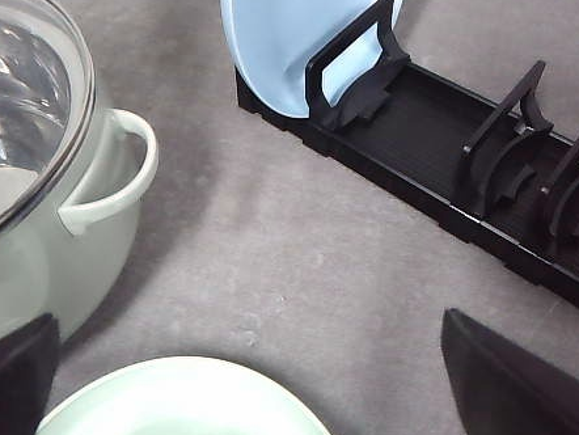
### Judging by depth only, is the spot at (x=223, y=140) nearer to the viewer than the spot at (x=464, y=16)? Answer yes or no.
Yes.

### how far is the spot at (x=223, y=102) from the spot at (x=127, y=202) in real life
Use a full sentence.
The actual distance between the spot at (x=127, y=202) and the spot at (x=223, y=102) is close to 0.222 m.

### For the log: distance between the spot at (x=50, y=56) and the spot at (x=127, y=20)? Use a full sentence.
Measured in 3D, the distance from the spot at (x=50, y=56) to the spot at (x=127, y=20) is 0.226 m.

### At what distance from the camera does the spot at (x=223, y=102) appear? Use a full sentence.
In this image, the depth of the spot at (x=223, y=102) is roughly 0.499 m.

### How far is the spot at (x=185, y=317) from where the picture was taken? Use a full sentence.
Seen from the camera, the spot at (x=185, y=317) lies at a depth of 0.391 m.

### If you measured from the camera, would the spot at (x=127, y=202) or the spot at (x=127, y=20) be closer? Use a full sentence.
Of the spot at (x=127, y=20) and the spot at (x=127, y=202), the one nearer the lens is the spot at (x=127, y=202).

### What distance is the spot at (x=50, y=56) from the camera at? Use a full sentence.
From the lens, the spot at (x=50, y=56) is about 0.355 m away.

